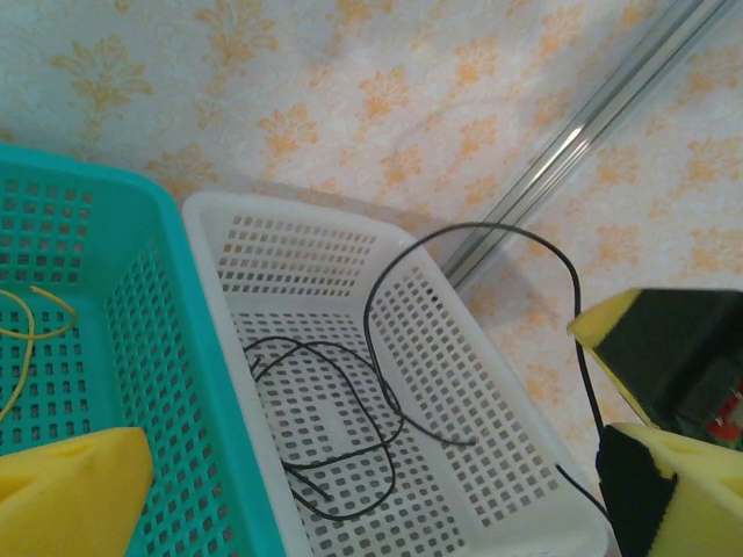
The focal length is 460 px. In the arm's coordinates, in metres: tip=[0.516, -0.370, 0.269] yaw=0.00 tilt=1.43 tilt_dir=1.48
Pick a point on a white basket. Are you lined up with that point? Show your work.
White basket: at (290, 269)
Going straight down, the gripper lands: below the picture
Gap right in the picture ~ 0.025 m
Gap up in the picture ~ 0.318 m
Picture right, in the arm's axes = (cos(yaw), sin(yaw)) = (cos(0.00), sin(0.00)) = (1.000, 0.000)
Picture up, in the arm's axes = (-sin(yaw), cos(yaw)) = (0.000, 1.000)
Move = gap right * picture right + gap up * picture up = 0.025 * (1.000, 0.000) + 0.318 * (0.000, 1.000) = (0.025, 0.318) m
Target = tip + move = (0.516, -0.370) + (0.025, 0.318) = (0.541, -0.052) m
Length of the move = sqrt(0.025**2 + 0.318**2) = 0.319 m
Lined up (within 0.02 m)? 0.319 >= 0.02, so no
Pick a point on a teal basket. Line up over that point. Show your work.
Teal basket: at (94, 234)
Going straight down, the gripper lands: below the picture
Gap right in the picture ~ -0.127 m
Gap up in the picture ~ 0.232 m
Picture right, in the arm's axes = (cos(yaw), sin(yaw)) = (cos(0.00), sin(0.00)) = (1.000, 0.000)
Picture up, in the arm's axes = (-sin(yaw), cos(yaw)) = (0.000, 1.000)
Move = gap right * picture right + gap up * picture up = -0.127 * (1.000, 0.000) + 0.232 * (0.000, 1.000) = (-0.127, 0.232) m
Target = tip + move = (0.516, -0.370) + (-0.127, 0.232) = (0.389, -0.138) m
Length of the move = sqrt((-0.127)**2 + 0.232**2) = 0.264 m
Lined up before moving (within 0.02 m)? 0.264 >= 0.02, so no
